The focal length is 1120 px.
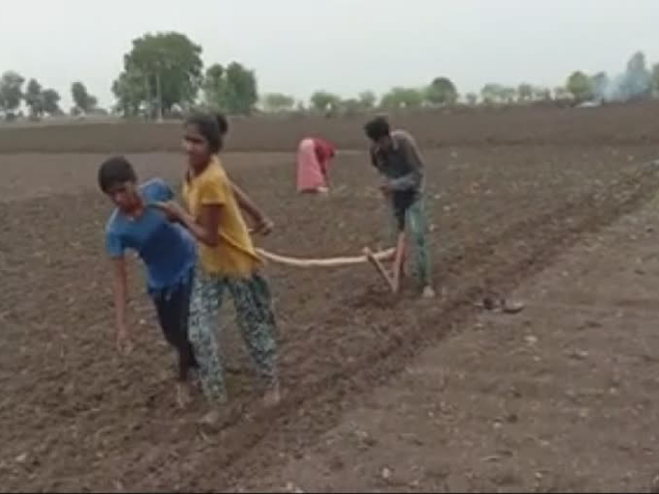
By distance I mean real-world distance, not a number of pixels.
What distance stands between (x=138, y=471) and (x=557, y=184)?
1427 centimetres

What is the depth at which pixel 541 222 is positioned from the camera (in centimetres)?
1341

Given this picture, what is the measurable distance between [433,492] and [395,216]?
4422 millimetres

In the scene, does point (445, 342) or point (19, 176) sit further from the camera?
point (19, 176)

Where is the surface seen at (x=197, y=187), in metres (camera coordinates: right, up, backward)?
(-0.65, 0.29, -5.53)

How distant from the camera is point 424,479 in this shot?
16.4ft

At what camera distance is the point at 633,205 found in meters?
14.8

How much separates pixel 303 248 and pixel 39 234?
13.1 ft

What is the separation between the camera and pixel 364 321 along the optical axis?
8.05 meters

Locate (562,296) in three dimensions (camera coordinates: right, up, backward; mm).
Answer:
(1867, -397, -8951)

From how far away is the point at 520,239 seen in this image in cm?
1190

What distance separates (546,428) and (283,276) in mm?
4790

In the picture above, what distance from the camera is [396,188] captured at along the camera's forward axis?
8713mm

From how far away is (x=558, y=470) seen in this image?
5.09m

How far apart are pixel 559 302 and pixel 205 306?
3844mm

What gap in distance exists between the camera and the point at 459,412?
597cm

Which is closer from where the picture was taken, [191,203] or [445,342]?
[191,203]

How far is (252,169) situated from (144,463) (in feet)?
68.0

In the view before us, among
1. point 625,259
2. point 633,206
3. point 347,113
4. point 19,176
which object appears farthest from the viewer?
point 347,113

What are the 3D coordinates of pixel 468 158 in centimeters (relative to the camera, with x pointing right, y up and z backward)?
(330, 210, -2662)

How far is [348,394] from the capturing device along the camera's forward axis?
626cm

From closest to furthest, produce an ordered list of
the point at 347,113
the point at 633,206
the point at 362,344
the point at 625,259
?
1. the point at 362,344
2. the point at 625,259
3. the point at 633,206
4. the point at 347,113

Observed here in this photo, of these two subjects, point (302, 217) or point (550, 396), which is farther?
point (302, 217)
